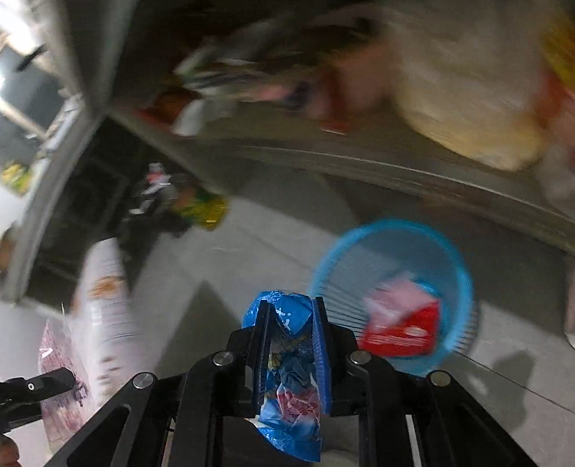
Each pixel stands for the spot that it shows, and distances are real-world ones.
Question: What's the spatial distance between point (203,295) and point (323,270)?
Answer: Roughly 667mm.

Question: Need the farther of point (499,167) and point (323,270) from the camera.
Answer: The farther one is point (323,270).

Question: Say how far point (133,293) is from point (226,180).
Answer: 961mm

